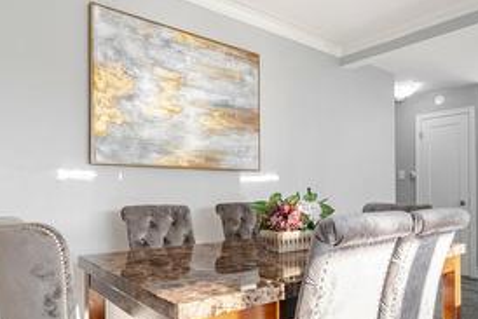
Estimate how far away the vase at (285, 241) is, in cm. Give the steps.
Endpoints: (257, 237), (311, 237)
Actual span: about 25.8 cm
Span in the image = 311 - 257 = 54 px
Focal length: about 400 px
Distance from the camera = focal length * actual span / span in the image = 400 * 25.8 / 54 = 191.1 cm
